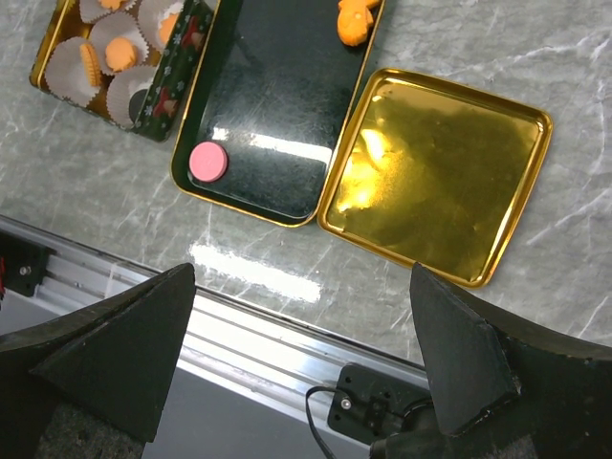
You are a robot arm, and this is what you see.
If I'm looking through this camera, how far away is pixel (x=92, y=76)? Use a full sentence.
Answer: From the lens, pixel (x=92, y=76) is about 43.9 centimeters away.
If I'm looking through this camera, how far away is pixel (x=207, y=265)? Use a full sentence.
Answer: From the lens, pixel (x=207, y=265) is about 43.0 centimeters away.
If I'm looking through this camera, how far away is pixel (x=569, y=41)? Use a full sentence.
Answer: From the lens, pixel (x=569, y=41) is about 34.0 centimeters away.
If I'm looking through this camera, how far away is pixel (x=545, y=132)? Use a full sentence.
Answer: From the lens, pixel (x=545, y=132) is about 33.6 centimeters away.
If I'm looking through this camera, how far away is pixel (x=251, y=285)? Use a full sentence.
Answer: From the lens, pixel (x=251, y=285) is about 41.5 centimeters away.
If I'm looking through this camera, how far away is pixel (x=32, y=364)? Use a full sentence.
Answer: From the lens, pixel (x=32, y=364) is about 6.5 centimeters away.
